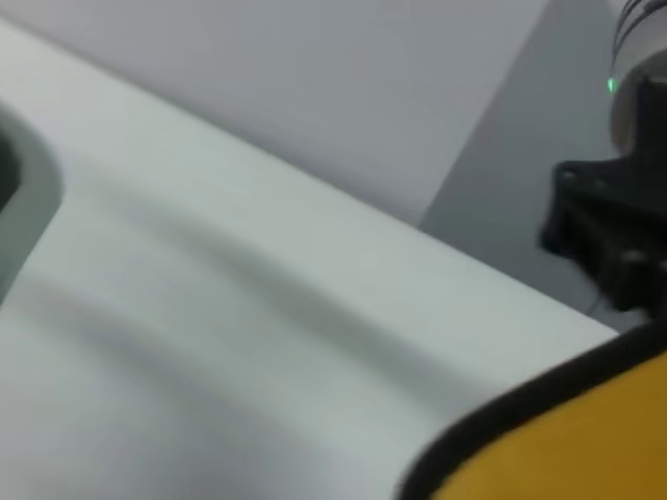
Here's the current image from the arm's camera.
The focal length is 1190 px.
How much distance separates the camera from the surface at (416, 40)?
[A] 34.2 inches
[B] 21.3 inches
A

Camera distance of the surface at (91, 173)?
[A] 14.0 inches
[B] 28.7 inches
[C] 6.8 inches
B

When you look at this photo, can you tell me which of the two, the surface at (179, 255) or the surface at (124, 387), is positioned farther away from the camera that took it?
[A] the surface at (179, 255)
[B] the surface at (124, 387)
A

Tell me the distance from the viewpoint to the surface at (438, 281).
[A] 76.6 inches
[B] 50.1 inches
[C] 21.5 inches
[D] 32.8 inches
D

What's the camera depth reading for the surface at (203, 330)?
[A] 24.6 inches
[B] 49.8 inches
[C] 12.1 inches
[D] 6.0 inches
A

